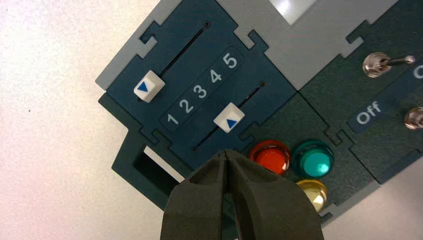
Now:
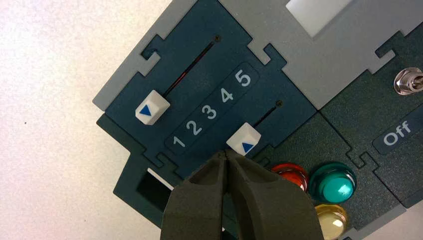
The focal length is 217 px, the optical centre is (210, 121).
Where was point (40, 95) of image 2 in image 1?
[45, 84]
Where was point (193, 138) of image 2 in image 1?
[186, 116]
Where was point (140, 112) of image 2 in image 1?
[138, 88]
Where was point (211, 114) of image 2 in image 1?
[202, 93]
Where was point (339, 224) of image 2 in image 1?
[321, 200]
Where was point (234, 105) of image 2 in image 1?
[222, 85]
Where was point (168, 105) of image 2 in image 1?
[164, 84]
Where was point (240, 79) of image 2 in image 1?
[227, 62]
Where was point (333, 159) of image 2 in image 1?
[313, 137]
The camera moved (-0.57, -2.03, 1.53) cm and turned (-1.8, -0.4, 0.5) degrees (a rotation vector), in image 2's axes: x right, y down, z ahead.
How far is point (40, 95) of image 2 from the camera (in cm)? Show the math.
Same point in image 1: (45, 84)
Lens distortion: small
With the camera's turn undone = (45, 84) rotated by (1.8, 0.4, -0.5) degrees = (46, 79)
Shift in y = 79 - 95 = -16 px
Pixels from centre = 79 - 121 = -42 px
Depth = (focal length * move down - pixels from centre * move ahead) / shift = (217 * (-2.03) - (-42) * 1.53) / (-16) = (-440.51 - (-64.26)) / (-16) = -376.25 / (-16) = 23.5 cm
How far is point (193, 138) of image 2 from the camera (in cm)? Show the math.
Same point in image 1: (186, 116)
Lens distortion: small
With the camera's turn undone = (186, 116) rotated by (1.8, 0.4, -0.5) degrees = (187, 109)
Shift in y = 109 - 138 = -29 px
Pixels from centre = 109 - 121 = -12 px
Depth = (focal length * move down - pixels from centre * move ahead) / shift = (217 * (-2.03) - (-12) * 1.53) / (-29) = (-440.51 - (-18.36)) / (-29) = -422.15 / (-29) = 14.6 cm
